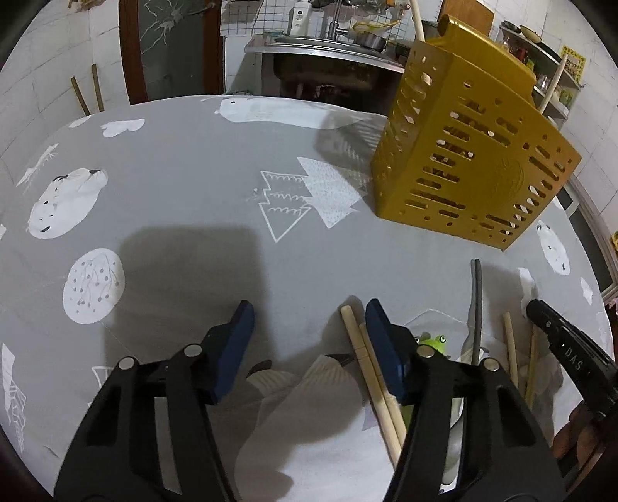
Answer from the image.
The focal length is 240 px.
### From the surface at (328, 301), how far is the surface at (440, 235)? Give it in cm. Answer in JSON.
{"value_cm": 11.2}

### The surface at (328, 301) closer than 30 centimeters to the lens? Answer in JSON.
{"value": true}

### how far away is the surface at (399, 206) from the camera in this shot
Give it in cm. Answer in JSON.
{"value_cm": 16.0}

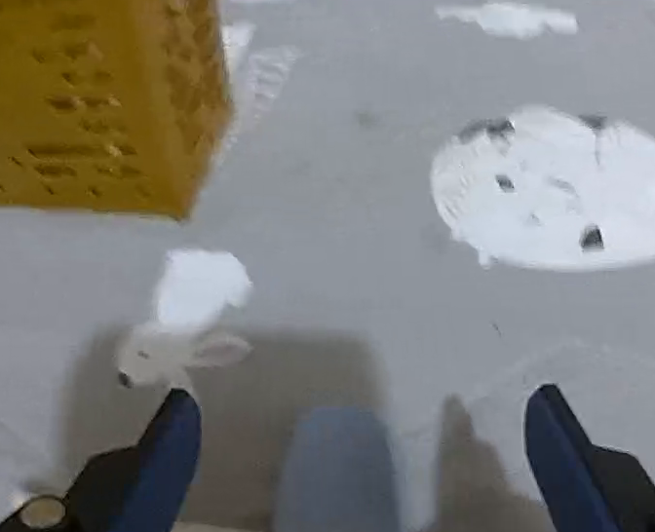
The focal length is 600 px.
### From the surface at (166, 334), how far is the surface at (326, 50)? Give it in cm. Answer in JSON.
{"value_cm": 17.3}

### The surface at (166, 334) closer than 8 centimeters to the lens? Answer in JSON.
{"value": false}

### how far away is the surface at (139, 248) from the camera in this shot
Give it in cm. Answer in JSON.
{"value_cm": 21.6}

